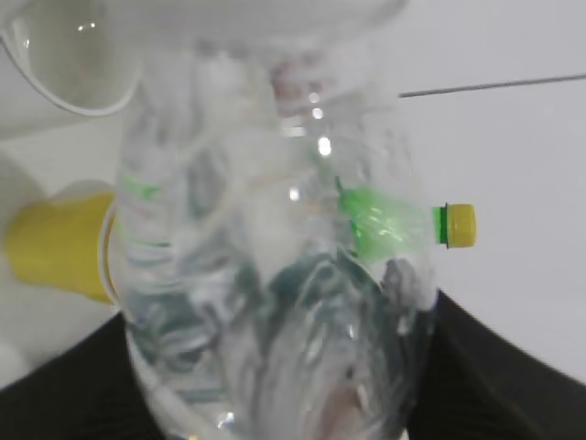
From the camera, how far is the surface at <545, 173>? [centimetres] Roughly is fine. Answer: 38 centimetres
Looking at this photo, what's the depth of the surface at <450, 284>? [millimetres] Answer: 394 millimetres
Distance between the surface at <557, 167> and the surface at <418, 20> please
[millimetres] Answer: 193 millimetres
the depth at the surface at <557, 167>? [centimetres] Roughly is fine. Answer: 38 centimetres
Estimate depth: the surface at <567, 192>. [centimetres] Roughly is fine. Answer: 37 centimetres
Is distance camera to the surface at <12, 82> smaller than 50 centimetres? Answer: Yes
